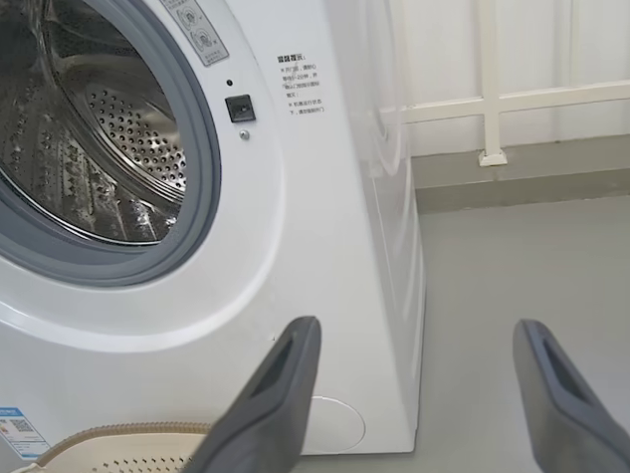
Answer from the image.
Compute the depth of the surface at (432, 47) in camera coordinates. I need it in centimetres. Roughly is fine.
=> 113
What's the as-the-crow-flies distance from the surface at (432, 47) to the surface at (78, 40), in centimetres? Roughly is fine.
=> 74
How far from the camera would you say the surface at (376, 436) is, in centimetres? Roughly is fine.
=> 57
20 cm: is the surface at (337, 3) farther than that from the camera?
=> Yes.
